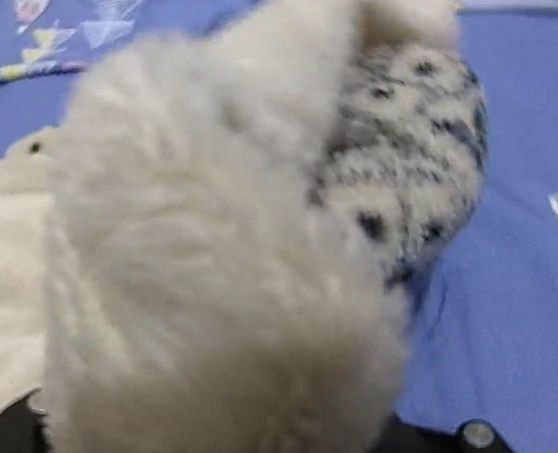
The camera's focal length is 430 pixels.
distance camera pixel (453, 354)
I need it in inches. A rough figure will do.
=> Depth: 8 inches.
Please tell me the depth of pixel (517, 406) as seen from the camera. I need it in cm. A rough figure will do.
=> It's roughly 18 centimetres from the lens.
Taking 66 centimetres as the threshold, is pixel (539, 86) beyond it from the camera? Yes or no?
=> no
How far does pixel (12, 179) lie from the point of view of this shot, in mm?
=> Approximately 244 millimetres.
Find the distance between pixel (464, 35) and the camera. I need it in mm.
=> About 459 millimetres.
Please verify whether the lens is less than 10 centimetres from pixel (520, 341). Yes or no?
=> no
